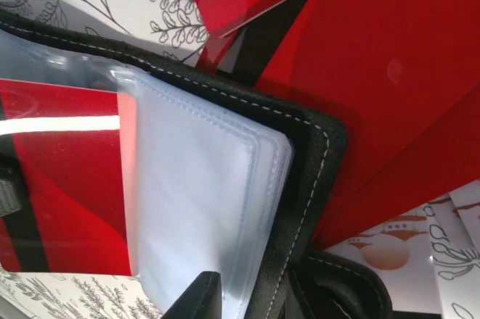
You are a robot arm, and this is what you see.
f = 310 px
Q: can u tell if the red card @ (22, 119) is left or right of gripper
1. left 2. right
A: 1
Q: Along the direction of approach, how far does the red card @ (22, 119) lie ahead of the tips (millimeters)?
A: 17mm
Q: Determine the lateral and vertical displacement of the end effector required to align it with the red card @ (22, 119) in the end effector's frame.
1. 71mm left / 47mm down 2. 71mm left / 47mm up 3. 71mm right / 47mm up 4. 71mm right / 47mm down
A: 2
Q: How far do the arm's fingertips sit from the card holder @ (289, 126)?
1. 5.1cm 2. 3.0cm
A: 1
